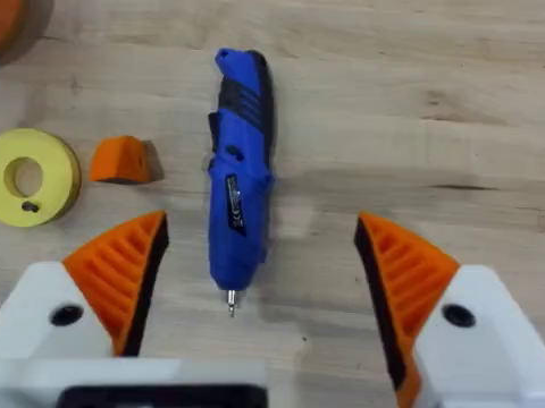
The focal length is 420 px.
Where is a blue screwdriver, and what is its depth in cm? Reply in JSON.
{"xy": [242, 119], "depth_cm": 34.5}
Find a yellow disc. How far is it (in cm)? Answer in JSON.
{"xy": [17, 210], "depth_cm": 37.4}
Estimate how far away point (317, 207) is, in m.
0.378
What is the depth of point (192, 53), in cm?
38.4
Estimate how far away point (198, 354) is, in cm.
38.2
